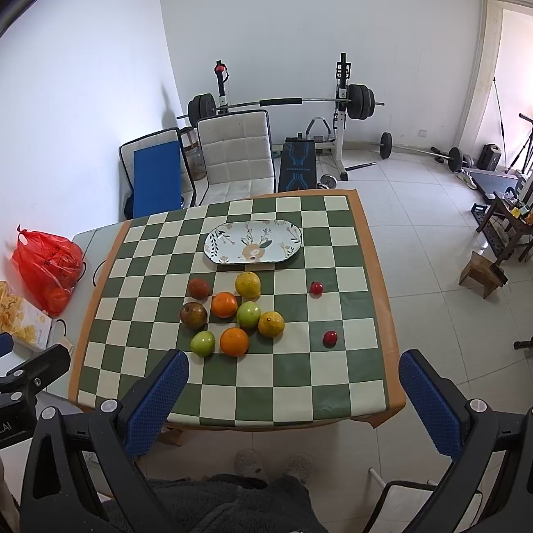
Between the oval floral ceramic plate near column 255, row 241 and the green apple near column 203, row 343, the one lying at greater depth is the oval floral ceramic plate.
